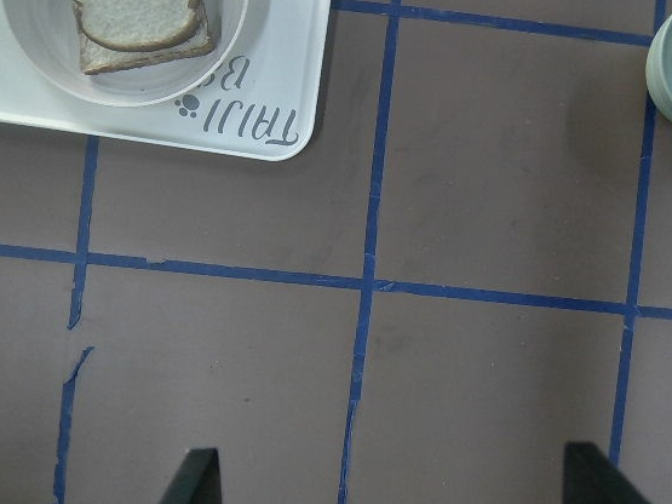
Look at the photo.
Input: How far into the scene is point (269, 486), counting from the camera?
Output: 49.0 centimetres
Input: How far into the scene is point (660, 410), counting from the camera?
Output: 50.0 centimetres
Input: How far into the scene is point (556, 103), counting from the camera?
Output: 49.3 centimetres
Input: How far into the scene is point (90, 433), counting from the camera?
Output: 48.2 centimetres
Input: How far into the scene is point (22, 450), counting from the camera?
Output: 48.0 centimetres
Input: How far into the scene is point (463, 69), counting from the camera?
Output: 49.0 centimetres
